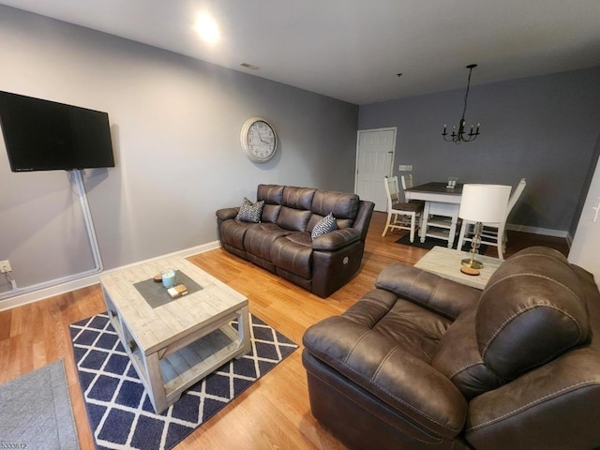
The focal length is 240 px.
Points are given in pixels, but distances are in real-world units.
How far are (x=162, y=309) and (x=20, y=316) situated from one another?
5.87 ft

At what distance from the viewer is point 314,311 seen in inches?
87.7

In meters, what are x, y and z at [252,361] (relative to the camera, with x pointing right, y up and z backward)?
(-0.33, -0.95, -1.69)

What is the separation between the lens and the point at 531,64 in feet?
11.0

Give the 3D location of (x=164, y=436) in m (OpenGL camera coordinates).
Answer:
(-0.69, -1.08, -1.24)

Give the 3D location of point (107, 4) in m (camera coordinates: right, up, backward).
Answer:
(-1.57, 1.80, -1.98)

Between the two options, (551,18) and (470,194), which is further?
(551,18)

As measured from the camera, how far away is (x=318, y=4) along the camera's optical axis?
201 centimetres

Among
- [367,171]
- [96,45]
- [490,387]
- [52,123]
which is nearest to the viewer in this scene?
[490,387]

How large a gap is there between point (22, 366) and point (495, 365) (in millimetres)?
2709

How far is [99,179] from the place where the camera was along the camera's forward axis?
259 cm

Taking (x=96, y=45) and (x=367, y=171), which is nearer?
(x=96, y=45)

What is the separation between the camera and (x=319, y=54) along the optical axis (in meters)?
2.99

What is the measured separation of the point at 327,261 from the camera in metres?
2.32

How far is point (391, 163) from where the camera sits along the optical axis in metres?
5.65

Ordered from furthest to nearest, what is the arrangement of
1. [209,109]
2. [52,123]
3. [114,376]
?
1. [209,109]
2. [52,123]
3. [114,376]

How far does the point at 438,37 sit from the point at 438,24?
0.30 meters

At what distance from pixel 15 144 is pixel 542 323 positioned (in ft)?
10.5

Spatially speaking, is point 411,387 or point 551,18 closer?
point 411,387

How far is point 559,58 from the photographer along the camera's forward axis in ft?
10.3

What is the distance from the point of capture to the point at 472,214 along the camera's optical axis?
1720 mm

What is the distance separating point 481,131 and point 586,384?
16.9ft

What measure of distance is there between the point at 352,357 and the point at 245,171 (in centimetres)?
344
